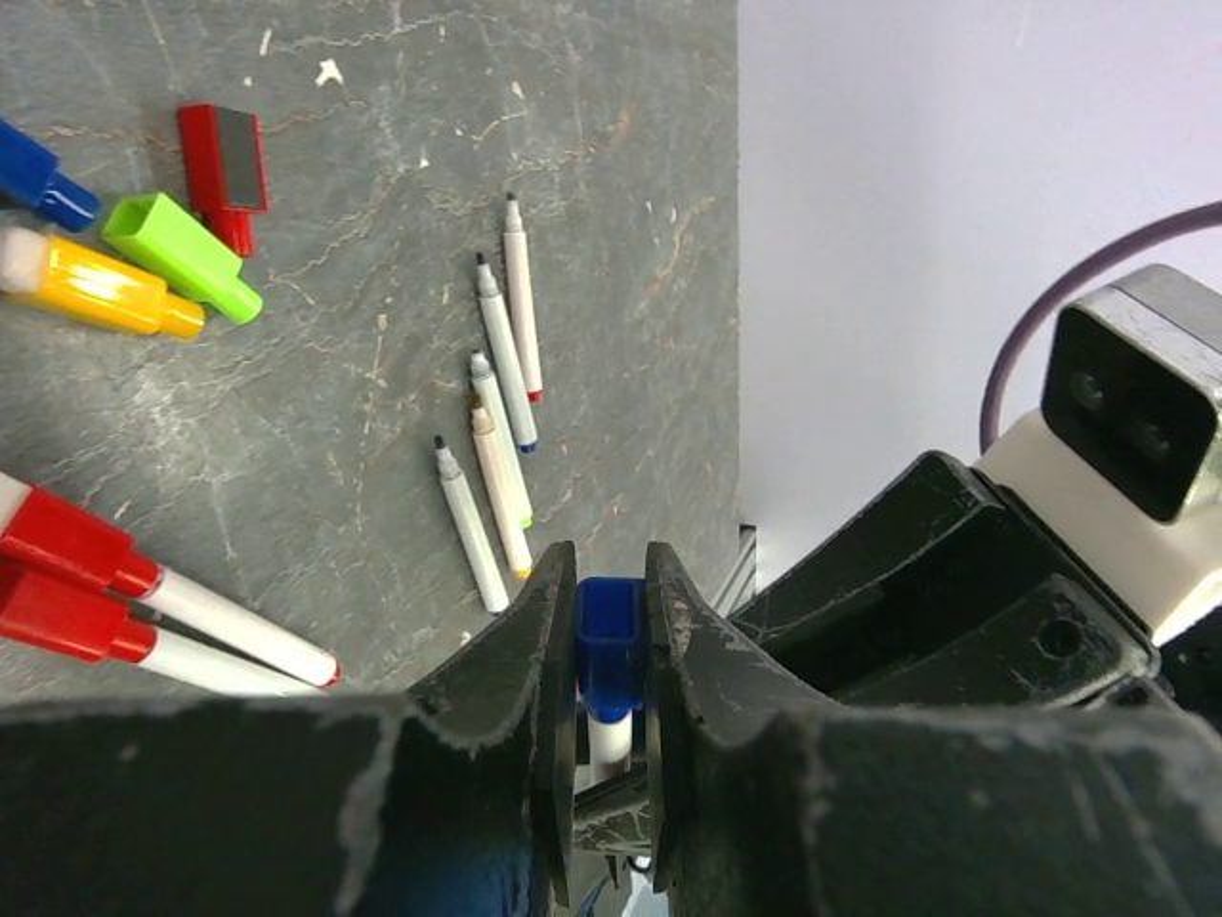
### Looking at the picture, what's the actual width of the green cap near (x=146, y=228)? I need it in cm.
1.4 cm

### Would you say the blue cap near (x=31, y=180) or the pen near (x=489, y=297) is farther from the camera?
the pen

